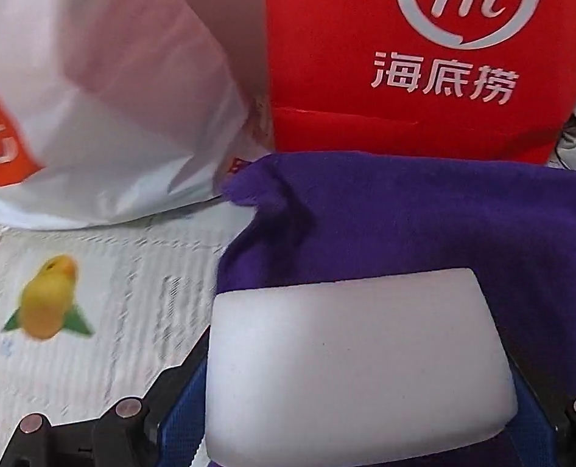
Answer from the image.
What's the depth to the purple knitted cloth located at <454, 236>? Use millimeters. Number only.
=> 236
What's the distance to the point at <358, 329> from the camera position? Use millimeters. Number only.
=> 92
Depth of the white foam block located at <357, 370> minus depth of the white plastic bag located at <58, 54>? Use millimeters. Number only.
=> -36
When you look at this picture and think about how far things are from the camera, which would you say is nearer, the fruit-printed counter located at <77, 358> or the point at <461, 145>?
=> fruit-printed counter located at <77, 358>
